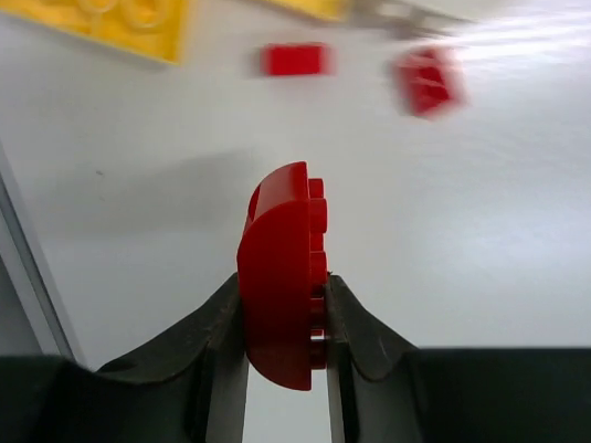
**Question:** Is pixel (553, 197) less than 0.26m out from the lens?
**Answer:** yes

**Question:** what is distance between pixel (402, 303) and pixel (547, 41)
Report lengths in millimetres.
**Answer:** about 134mm

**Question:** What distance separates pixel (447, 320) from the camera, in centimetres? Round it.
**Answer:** about 22cm

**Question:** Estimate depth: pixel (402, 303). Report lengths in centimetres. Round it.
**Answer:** about 22cm

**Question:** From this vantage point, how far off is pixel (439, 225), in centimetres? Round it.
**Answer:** about 20cm

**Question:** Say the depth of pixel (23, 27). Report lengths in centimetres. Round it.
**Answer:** about 18cm

